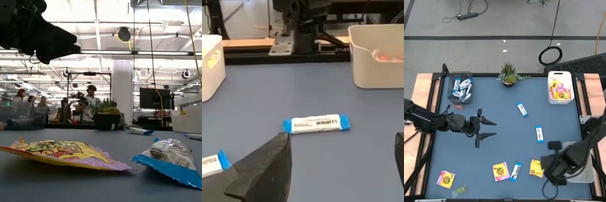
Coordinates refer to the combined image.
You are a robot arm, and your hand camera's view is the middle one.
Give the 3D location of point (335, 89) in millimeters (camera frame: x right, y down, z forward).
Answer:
(60, -22, 486)

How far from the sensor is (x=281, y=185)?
8.6 cm

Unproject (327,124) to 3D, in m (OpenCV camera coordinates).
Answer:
(0.035, 0.034, 0.382)

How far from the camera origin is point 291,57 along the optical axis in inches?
23.31

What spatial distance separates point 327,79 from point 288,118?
0.145 meters

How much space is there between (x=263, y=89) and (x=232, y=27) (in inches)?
128.90

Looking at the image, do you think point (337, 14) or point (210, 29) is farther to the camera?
point (210, 29)

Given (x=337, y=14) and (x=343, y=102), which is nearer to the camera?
(x=343, y=102)

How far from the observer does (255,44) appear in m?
0.681

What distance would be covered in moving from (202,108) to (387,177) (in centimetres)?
31.7

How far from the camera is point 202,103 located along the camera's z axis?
473 mm

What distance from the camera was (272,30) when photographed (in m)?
3.392

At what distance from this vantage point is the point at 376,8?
0.889 meters

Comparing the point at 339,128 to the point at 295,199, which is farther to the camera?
the point at 339,128

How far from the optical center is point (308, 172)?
316mm

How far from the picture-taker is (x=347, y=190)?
0.289 metres

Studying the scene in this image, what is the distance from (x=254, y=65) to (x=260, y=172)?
0.548 metres

